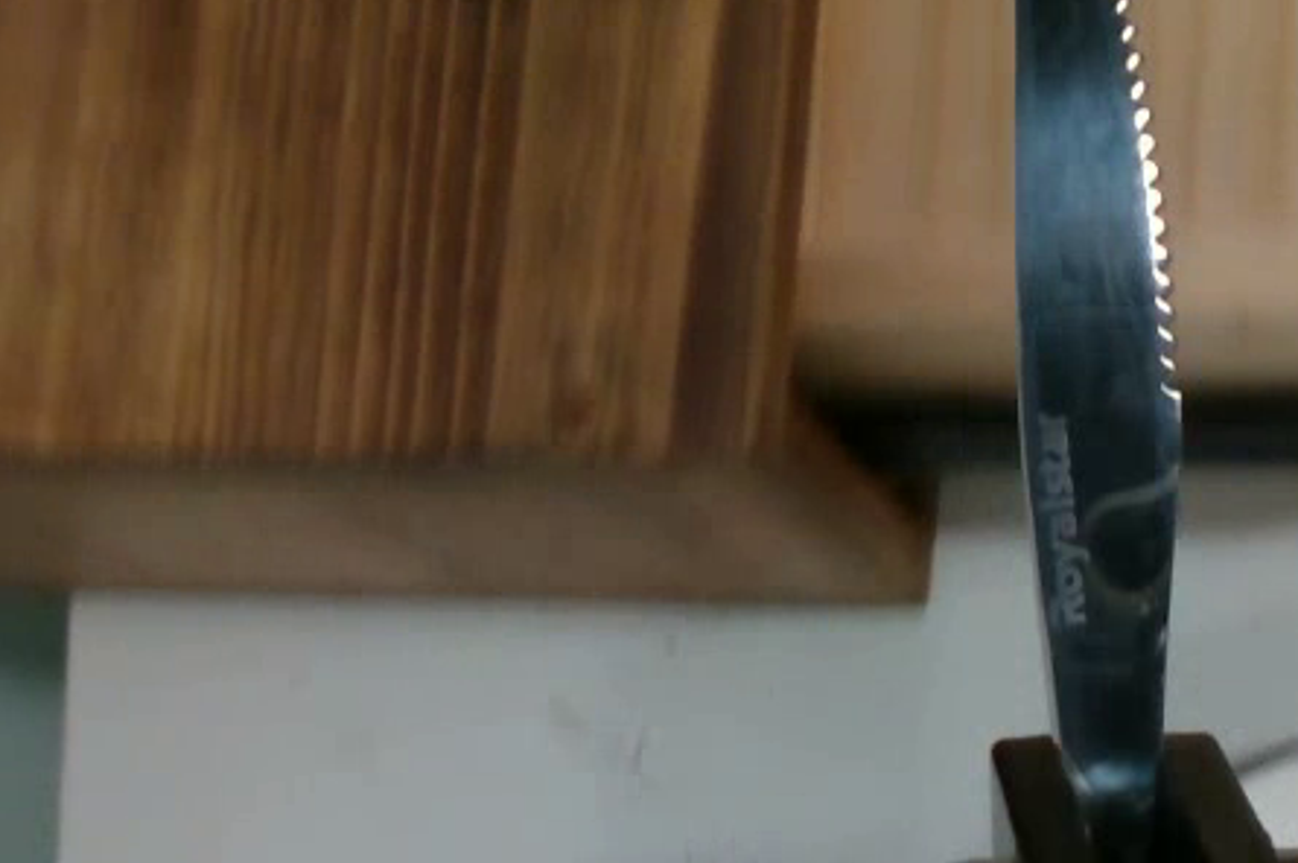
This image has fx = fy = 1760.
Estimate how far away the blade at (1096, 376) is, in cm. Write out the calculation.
Physical size ≈ 1.5 cm
Edge pixels: (1022, 380), (1171, 372)
Size in the image = sqrt((1171 - 1022)^2 + (380 - 372)^2) = 149 px
Depth = focal length * physical size / size in the image = 1760 * 1.5 / 149 = 17.7 cm
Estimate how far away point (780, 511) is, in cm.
33.4
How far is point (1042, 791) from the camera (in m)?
0.17
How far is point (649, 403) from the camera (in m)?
0.30
